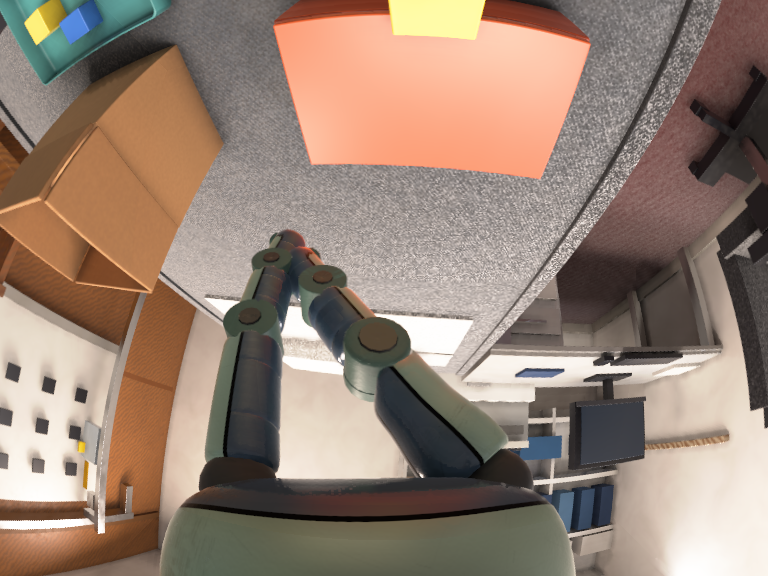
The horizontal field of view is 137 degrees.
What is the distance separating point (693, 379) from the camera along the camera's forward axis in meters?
1.312

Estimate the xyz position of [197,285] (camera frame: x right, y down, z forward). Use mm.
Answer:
(-620, -8, 945)

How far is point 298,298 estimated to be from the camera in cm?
7.7

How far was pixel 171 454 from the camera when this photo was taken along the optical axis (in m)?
2.432

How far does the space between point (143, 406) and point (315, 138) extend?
10.269 feet

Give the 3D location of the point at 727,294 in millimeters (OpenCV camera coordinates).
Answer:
(1996, 38, 1095)

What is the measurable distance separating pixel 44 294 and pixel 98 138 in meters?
2.231

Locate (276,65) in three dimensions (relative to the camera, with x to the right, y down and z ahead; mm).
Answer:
(-126, -260, 299)

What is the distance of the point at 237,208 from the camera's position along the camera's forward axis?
0.561 m

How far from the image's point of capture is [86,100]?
0.753ft

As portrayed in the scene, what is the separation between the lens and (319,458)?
2.446 metres

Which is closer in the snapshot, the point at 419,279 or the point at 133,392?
the point at 419,279

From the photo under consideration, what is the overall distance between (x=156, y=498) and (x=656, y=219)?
4635 millimetres

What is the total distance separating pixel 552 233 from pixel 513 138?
322 millimetres

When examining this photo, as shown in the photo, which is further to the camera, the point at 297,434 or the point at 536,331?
the point at 297,434

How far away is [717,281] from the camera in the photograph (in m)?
1.186

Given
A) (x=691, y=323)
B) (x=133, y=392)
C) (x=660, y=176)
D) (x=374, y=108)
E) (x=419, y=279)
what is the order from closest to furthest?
1. (x=374, y=108)
2. (x=419, y=279)
3. (x=660, y=176)
4. (x=691, y=323)
5. (x=133, y=392)

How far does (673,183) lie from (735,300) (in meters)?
0.758

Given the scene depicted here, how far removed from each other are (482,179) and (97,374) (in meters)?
2.680

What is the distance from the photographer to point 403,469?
2083mm

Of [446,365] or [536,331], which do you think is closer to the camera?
[536,331]

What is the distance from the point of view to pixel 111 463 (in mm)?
1707

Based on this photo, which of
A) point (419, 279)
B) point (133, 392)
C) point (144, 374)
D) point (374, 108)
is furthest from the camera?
point (144, 374)
